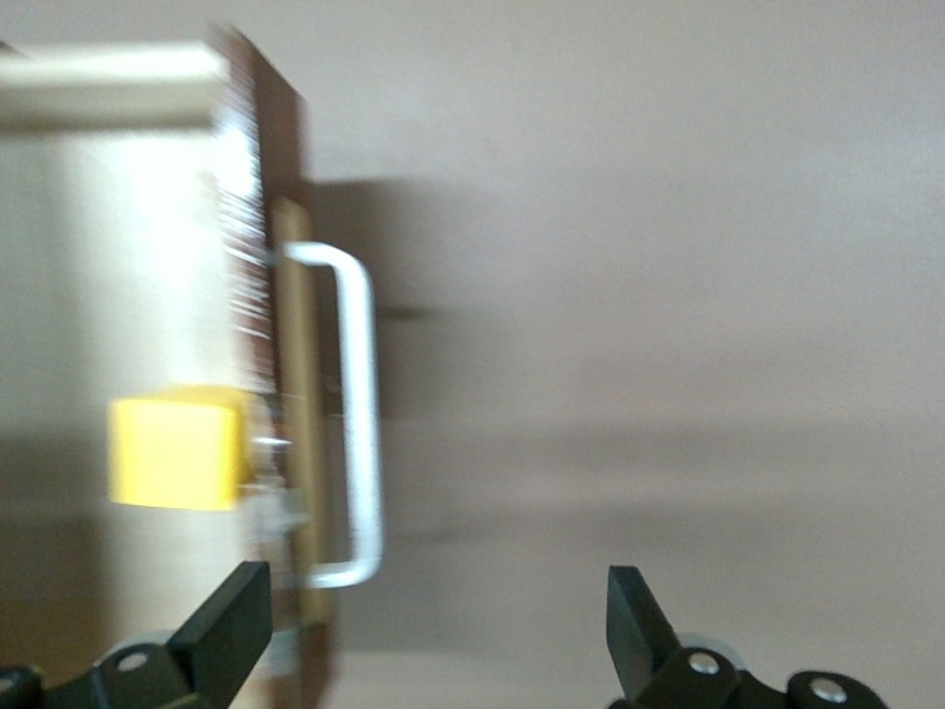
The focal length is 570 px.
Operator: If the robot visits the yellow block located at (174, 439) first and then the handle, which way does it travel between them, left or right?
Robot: Right.
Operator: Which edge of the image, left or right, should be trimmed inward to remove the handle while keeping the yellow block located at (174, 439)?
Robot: Right.
